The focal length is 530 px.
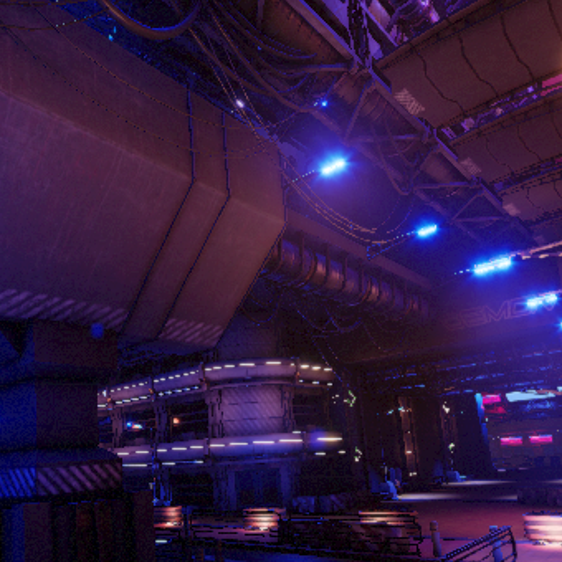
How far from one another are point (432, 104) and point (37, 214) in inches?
434

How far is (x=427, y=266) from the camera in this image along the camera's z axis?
116ft

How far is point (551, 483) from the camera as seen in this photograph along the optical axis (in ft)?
135

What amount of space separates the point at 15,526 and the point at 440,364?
102 feet

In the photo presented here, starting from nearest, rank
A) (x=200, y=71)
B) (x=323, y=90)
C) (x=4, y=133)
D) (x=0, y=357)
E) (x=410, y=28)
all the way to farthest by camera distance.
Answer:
1. (x=4, y=133)
2. (x=0, y=357)
3. (x=323, y=90)
4. (x=410, y=28)
5. (x=200, y=71)

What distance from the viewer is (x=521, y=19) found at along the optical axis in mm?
14034

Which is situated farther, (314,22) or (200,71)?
(200,71)

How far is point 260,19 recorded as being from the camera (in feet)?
46.4

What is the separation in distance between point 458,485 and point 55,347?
39.8 metres

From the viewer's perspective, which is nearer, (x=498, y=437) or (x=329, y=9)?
(x=329, y=9)

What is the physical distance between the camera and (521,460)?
2956 inches

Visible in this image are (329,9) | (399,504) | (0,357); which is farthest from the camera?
(399,504)

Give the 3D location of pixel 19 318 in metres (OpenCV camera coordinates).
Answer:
(-6.78, 0.94, 12.84)

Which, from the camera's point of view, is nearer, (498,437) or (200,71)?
(200,71)

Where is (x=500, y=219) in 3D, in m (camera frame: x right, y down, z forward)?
(10.05, -2.56, 28.18)

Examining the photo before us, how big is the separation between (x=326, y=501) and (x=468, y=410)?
33.7 meters

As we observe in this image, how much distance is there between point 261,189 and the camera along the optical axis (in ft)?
57.1

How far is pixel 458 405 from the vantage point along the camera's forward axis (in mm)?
56773

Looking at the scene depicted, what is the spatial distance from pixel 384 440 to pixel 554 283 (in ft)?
53.8

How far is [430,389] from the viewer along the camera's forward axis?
3906 cm

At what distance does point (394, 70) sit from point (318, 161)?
69.0 feet

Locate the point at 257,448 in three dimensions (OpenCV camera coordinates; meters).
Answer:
(-1.43, 9.90, 30.06)

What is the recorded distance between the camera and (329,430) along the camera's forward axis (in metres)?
36.0
